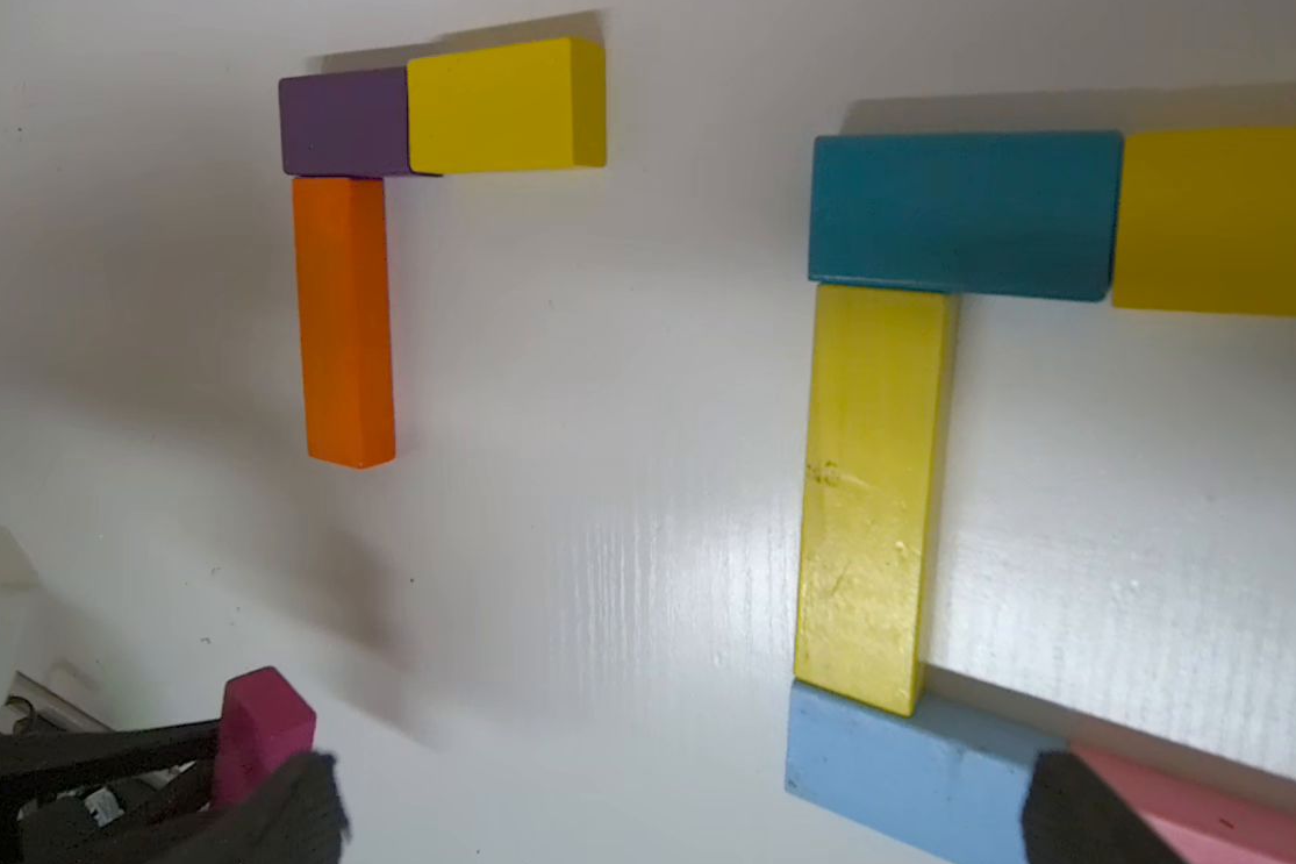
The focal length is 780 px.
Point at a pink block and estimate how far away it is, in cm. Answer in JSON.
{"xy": [270, 720], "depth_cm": 24.6}
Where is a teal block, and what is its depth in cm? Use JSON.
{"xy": [952, 212], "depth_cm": 15.6}
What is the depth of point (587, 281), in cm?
21.6
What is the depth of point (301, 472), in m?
0.286
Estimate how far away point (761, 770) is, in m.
0.208
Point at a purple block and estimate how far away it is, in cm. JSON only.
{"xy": [339, 109], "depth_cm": 24.0}
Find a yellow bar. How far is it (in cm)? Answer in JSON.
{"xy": [882, 333], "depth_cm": 16.9}
